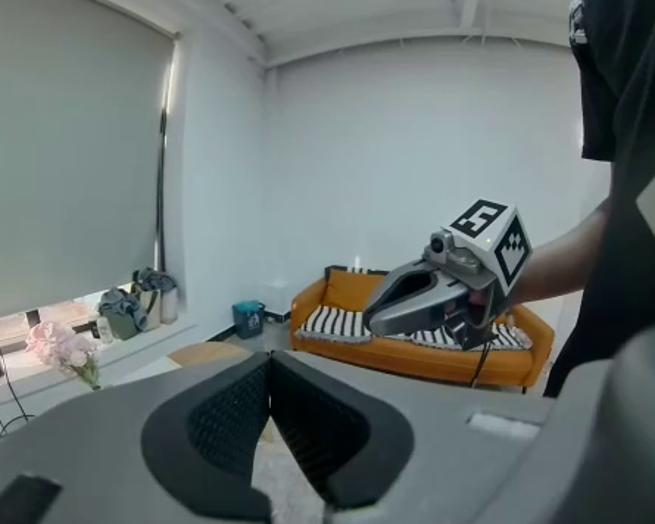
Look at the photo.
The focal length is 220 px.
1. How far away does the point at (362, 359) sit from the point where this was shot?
approx. 143.0 centimeters
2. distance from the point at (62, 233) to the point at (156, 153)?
approx. 85.9 centimeters
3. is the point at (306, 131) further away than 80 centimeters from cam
yes
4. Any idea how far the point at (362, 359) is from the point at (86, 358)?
approx. 142.0 centimeters
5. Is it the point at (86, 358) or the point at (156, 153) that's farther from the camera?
the point at (156, 153)
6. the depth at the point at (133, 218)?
approx. 109.4 centimeters
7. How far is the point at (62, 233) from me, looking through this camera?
approx. 66.0 centimeters
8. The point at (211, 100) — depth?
approx. 128.7 centimeters
